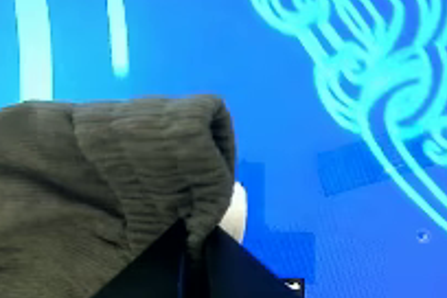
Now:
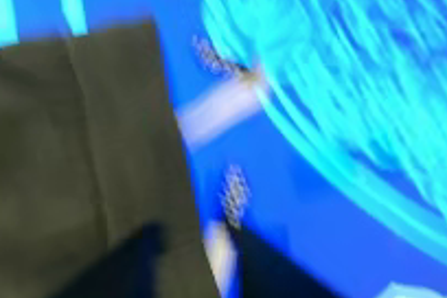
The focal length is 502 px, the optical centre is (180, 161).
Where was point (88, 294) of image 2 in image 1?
on the gripper
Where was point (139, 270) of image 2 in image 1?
on the gripper
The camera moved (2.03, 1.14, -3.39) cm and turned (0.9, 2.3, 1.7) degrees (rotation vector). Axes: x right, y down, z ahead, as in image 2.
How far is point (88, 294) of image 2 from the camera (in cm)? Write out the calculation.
Match in image 1: it moves with the camera, so can't triangulate
Depth ≈ 12.8 cm
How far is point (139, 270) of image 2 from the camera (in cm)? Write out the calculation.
Match in image 1: it moves with the camera, so can't triangulate
Depth ≈ 14.4 cm
